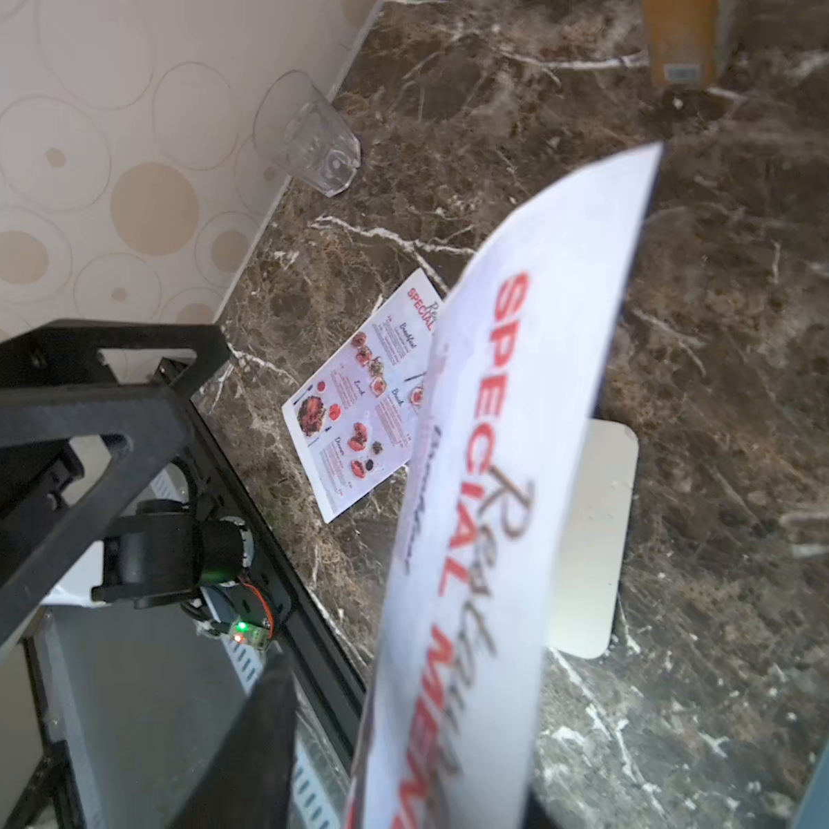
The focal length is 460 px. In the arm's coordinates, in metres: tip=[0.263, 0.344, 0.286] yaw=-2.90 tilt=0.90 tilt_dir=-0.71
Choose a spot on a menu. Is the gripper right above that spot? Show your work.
Menu: pixel (351, 416)
Going straight down, the gripper lands at: (604, 576)
Gap right in the picture ≈ -0.213 m
Gap up in the picture ≈ 0.129 m
Picture right, in the arm's axes = (cos(yaw), sin(yaw)) = (cos(-2.90), sin(-2.90)) = (-0.971, -0.239)
Picture up, in the arm's axes = (-sin(yaw), cos(yaw)) = (0.239, -0.971)
Move = gap right · picture right + gap up · picture up = -0.213 · (-0.971, -0.239) + 0.129 · (0.239, -0.971) = (0.238, -0.074) m
New position = tip + move = (0.263, 0.344) + (0.238, -0.074) = (0.501, 0.270) m
Distance to move = √(0.238² + (-0.074)²) = 0.249 m
Lined up (within 0.02 m)? 0.249 ≥ 0.02, so no
